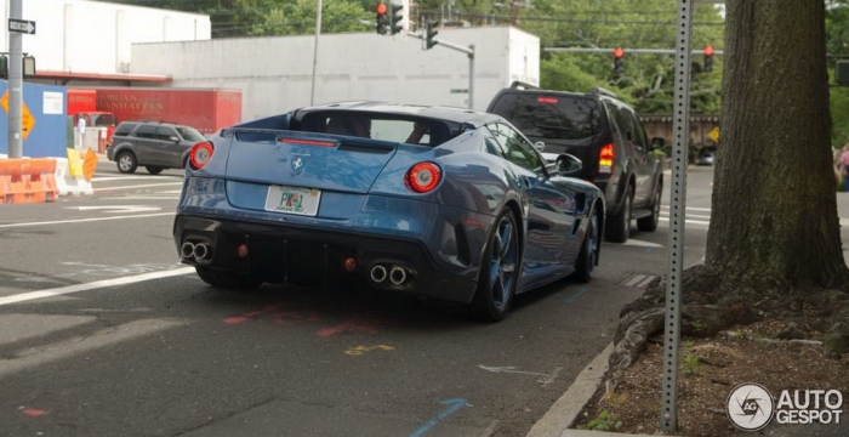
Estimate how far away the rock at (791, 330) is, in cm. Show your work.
Edge pixels: (776, 333), (806, 333)
Actual size ≈ 16.5 cm
Size in pixels = 806 − 776 = 30 px
Focal length ≈ 1210 px
Depth = focal length × actual size / size in pixels = 1210 × 16.5 / 30 = 665.5 cm
